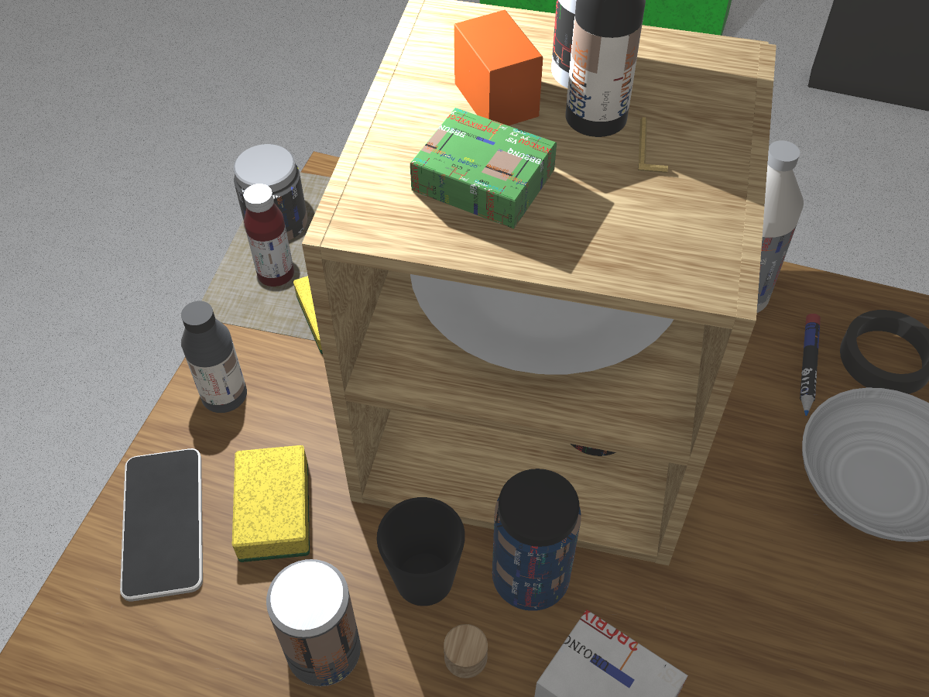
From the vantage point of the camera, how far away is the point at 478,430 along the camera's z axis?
3.414 feet

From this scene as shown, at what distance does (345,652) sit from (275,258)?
46.4 centimetres

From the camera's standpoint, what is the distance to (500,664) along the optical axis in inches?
35.78

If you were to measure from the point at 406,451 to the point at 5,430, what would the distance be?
1.102 metres

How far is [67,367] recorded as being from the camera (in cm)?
190.8

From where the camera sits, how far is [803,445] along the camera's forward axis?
0.992 metres

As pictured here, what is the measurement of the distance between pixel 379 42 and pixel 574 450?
5.656 ft

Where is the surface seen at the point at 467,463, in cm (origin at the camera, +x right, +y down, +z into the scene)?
(0.3, 11.4, 101.8)

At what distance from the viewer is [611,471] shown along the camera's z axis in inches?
39.83

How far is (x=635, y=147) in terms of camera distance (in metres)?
0.772

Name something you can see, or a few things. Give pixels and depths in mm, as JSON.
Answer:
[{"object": "jar", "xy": [535, 538], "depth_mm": 827}, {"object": "bottle", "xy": [212, 358], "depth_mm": 999}]

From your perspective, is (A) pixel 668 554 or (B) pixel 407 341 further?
(A) pixel 668 554

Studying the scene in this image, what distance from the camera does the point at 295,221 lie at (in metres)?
1.197

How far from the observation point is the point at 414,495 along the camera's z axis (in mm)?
996

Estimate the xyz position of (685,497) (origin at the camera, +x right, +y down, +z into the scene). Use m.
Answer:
(0.186, 0.125, 0.862)

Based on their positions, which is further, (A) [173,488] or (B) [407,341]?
(A) [173,488]

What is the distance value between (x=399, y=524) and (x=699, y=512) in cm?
29.8

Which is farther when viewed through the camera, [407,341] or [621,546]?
[621,546]
